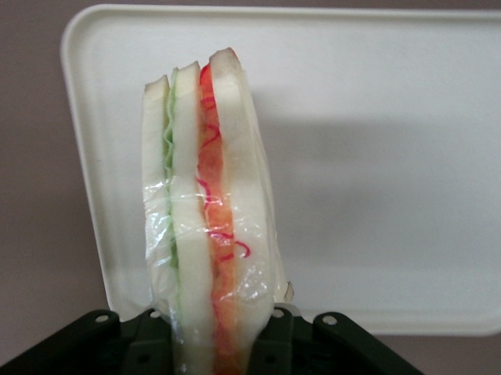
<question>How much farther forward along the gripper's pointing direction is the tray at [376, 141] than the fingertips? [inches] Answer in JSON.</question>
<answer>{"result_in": 3}</answer>
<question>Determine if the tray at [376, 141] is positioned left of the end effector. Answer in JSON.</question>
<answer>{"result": false}</answer>
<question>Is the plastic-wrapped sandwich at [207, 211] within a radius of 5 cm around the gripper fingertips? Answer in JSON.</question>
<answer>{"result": false}</answer>
